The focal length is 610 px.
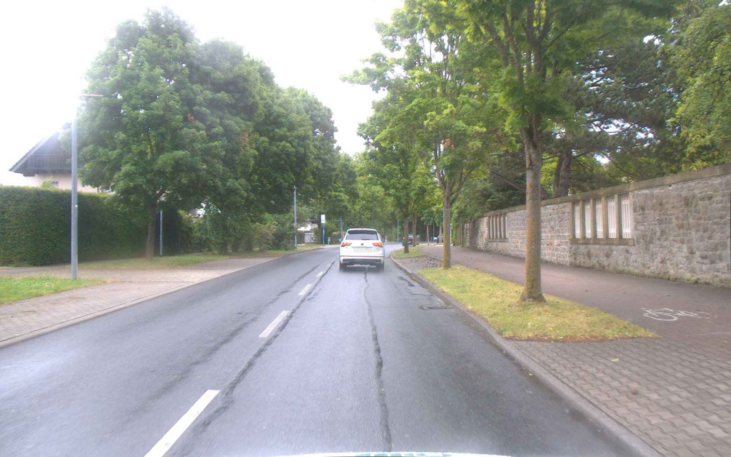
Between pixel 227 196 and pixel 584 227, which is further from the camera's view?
pixel 227 196

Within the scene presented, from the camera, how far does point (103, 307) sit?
11921 mm

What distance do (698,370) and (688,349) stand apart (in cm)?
97

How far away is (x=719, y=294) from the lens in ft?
38.0

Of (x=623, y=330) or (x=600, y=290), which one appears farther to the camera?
(x=600, y=290)

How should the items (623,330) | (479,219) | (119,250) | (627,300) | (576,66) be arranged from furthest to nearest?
(479,219) → (119,250) → (627,300) → (576,66) → (623,330)

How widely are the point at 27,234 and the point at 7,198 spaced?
1.54 m

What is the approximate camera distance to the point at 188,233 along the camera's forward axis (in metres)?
42.1

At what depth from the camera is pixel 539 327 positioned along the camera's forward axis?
9068mm

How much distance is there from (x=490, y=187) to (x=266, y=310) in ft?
95.6

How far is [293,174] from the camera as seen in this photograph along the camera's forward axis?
118ft

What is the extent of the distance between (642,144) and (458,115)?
1246 centimetres

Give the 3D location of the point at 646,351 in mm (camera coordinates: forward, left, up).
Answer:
(7337, -3281, -1443)

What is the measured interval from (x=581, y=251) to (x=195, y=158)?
14694 mm

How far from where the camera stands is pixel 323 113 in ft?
174

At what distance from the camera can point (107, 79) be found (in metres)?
24.6

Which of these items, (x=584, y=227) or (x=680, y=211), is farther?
(x=584, y=227)

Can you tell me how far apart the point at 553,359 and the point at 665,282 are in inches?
339

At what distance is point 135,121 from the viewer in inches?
891

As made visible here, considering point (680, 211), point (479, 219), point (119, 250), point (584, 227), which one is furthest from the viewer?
point (479, 219)

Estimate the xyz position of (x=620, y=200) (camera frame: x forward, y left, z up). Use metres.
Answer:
(17.85, -7.21, 0.67)

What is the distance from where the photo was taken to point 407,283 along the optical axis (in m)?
18.9

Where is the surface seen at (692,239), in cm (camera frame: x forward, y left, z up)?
(1381, -722, -31)
